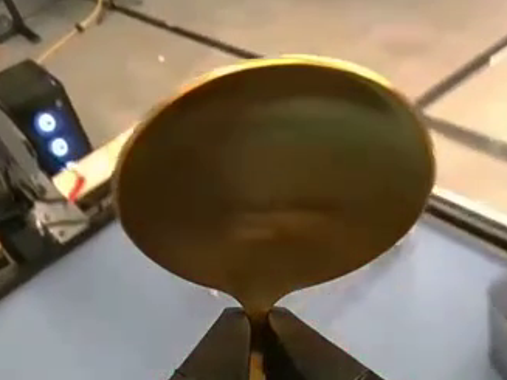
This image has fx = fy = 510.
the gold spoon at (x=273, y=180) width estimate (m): 0.058
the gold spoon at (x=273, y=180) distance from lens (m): 0.100
